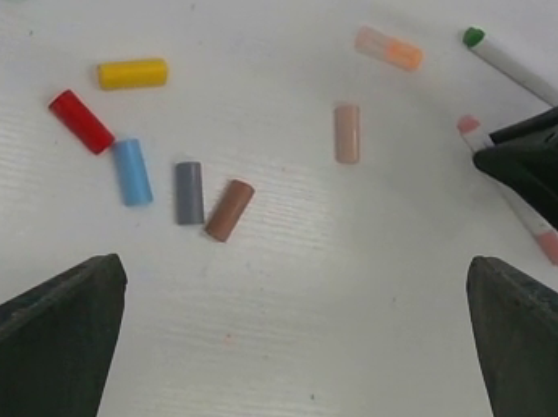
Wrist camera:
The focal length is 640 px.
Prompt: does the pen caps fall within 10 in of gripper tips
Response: yes

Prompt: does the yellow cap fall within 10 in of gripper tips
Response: yes

